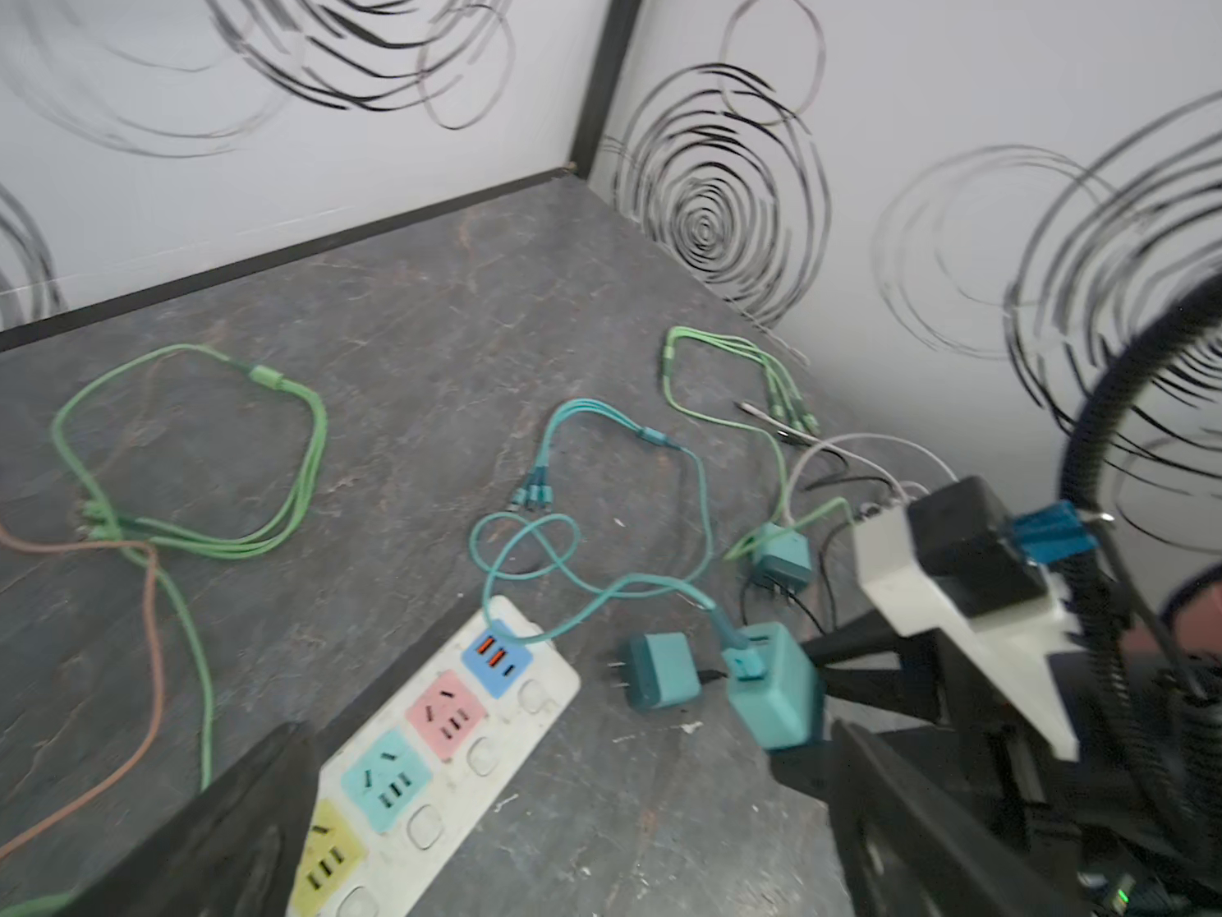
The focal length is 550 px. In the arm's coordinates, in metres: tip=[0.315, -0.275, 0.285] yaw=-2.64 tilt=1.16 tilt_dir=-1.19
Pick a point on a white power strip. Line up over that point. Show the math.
White power strip: at (421, 771)
Spot straight below the gripper: (438, 857)
Error right in the picture ≈ -0.013 m
Error up in the picture ≈ 0.036 m
Picture right, in the arm's axes = (cos(yaw), sin(yaw)) = (cos(-2.64), sin(-2.64)) = (-0.877, -0.481)
Picture up, in the arm's axes = (-sin(yaw), cos(yaw)) = (0.481, -0.877)
Move = error right · picture right + error up · picture up = -0.013 · (-0.877, -0.481) + 0.036 · (0.481, -0.877) = (0.029, -0.025) m
Goal = tip + move = (0.315, -0.275) + (0.029, -0.025) = (0.344, -0.300) m
Distance to move = √(0.029² + (-0.025)²) = 0.038 m
Lined up already (within 0.02 m)? 0.038 ≥ 0.02, so no
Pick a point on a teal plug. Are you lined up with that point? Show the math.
Teal plug: at (777, 702)
Spot straight below the gripper: (438, 857)
Error right in the picture ≈ 0.129 m
Error up in the picture ≈ 0.043 m
Picture right, in the arm's axes = (cos(yaw), sin(yaw)) = (cos(-2.64), sin(-2.64)) = (-0.877, -0.481)
Picture up, in the arm's axes = (-sin(yaw), cos(yaw)) = (0.481, -0.877)
Move = error right · picture right + error up · picture up = 0.129 · (-0.877, -0.481) + 0.043 · (0.481, -0.877) = (-0.092, -0.100) m
Goal = tip + move = (0.315, -0.275) + (-0.092, -0.100) = (0.223, -0.375) m
Distance to move = √((-0.092)² + (-0.100)²) = 0.136 m
Lined up (within 0.02 m)? 0.136 ≥ 0.02, so no
